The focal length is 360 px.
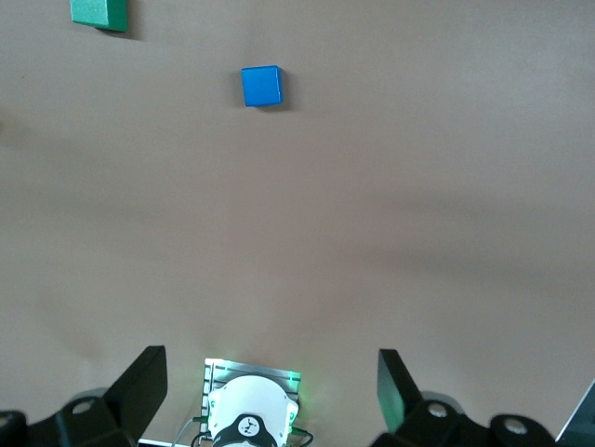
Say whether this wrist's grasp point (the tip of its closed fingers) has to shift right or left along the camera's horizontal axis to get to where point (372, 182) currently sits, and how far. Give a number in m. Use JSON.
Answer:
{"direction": "right", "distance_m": 0.128}

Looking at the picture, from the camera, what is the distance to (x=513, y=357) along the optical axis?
70.3 cm

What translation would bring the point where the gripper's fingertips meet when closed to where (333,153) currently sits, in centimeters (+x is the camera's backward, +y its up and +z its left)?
(-40.5, 17.3, -6.4)

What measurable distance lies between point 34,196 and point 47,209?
3.0cm

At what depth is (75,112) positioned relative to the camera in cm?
55.5

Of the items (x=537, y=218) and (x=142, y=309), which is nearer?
(x=537, y=218)

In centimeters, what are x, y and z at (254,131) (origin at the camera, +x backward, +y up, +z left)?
(-56.0, 14.5, 7.1)

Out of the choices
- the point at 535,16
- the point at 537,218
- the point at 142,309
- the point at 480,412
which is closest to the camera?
the point at 535,16

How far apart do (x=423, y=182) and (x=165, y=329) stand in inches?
21.67

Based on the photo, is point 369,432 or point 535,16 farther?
point 369,432

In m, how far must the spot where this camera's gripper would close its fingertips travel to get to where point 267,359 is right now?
0.60

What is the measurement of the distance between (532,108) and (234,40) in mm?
452

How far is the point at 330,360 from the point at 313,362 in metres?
0.03

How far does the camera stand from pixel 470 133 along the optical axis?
1.810ft

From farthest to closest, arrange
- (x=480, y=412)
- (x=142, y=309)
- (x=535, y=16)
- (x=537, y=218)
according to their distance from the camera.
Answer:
1. (x=480, y=412)
2. (x=142, y=309)
3. (x=537, y=218)
4. (x=535, y=16)

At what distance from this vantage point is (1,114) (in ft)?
1.83

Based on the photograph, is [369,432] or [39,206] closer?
[39,206]

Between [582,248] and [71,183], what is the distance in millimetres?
878

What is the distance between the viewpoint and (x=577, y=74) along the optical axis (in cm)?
51.7

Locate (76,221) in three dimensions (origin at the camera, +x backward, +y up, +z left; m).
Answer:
(-0.622, 0.007, 0.389)

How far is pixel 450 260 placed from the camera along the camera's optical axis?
630mm

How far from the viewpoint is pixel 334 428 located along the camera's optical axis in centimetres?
78.6

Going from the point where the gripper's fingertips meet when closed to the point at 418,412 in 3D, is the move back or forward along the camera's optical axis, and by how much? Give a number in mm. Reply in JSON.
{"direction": "back", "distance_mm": 59}

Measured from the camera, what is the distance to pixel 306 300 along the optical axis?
2.192 feet

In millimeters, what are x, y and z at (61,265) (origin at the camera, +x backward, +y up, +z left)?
(-656, -75, 438)

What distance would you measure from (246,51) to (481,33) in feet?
1.09

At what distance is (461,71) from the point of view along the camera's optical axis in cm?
52.0
